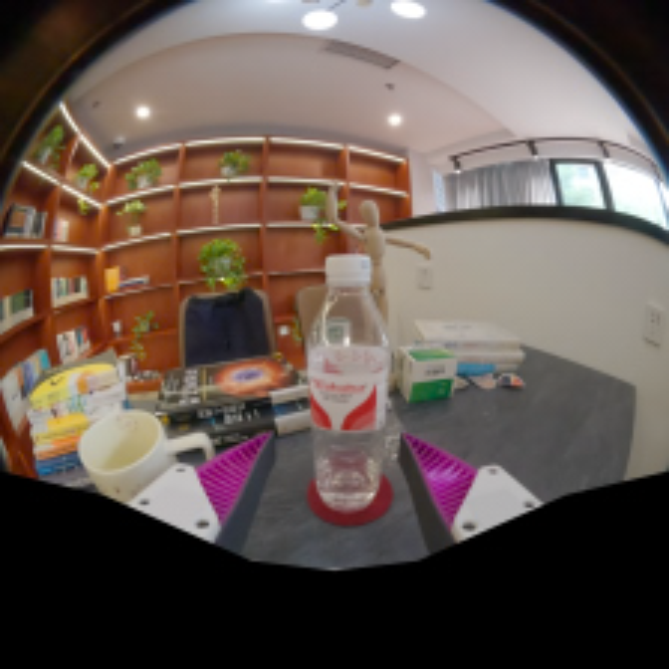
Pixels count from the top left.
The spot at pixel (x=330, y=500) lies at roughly 0.20 m from the camera.
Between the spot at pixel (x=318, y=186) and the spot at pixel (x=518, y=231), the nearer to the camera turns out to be the spot at pixel (x=518, y=231).
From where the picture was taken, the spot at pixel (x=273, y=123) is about 1.77 m away.
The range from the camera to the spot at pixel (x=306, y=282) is 2.49 m.
